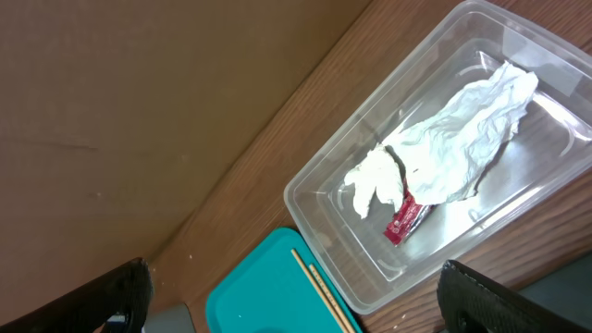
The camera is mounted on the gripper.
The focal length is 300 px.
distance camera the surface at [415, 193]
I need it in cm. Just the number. 37.0
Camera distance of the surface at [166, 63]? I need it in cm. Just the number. 39.1
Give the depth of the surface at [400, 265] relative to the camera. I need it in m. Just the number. 0.412
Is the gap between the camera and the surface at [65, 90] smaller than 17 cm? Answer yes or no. no
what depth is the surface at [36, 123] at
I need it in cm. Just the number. 36.0
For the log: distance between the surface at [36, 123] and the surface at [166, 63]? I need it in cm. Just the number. 17.1
